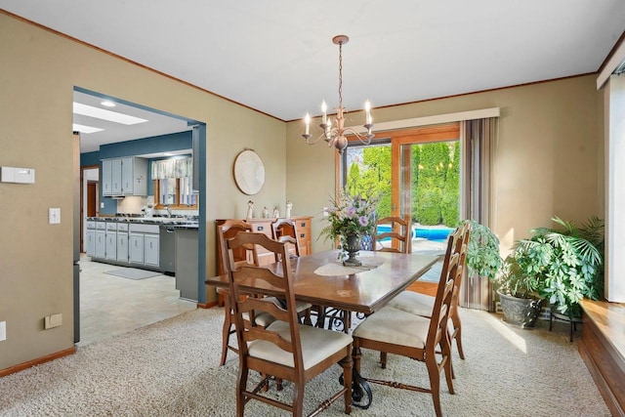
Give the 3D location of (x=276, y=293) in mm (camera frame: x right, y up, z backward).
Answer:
(-181, -431, -1758)

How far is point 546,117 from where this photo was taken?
145 inches

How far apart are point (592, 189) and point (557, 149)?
516mm

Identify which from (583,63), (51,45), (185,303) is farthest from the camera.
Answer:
(185,303)

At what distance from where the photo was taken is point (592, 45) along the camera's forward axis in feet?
9.45

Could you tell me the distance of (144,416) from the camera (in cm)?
193

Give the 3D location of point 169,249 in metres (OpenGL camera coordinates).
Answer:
(-2.43, -0.70, -5.89)

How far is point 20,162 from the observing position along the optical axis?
2.48 m

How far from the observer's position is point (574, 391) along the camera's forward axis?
2.21 m

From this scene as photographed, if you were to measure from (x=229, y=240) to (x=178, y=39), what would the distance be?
6.47 feet

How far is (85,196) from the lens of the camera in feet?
29.5

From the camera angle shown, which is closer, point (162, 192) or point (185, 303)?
point (185, 303)

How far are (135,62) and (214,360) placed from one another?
273 cm

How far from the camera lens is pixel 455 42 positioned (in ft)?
9.32

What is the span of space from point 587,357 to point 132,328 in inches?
152

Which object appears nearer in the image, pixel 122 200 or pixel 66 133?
pixel 66 133

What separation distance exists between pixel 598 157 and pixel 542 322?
5.72 ft

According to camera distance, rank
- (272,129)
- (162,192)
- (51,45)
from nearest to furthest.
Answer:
(51,45)
(272,129)
(162,192)

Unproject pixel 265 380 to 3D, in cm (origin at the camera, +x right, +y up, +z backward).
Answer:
(-28, -101, -204)

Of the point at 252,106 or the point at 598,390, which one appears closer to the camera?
the point at 598,390

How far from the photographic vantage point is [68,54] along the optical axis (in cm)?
275

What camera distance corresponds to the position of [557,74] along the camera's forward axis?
351 centimetres

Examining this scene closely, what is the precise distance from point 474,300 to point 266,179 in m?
3.09
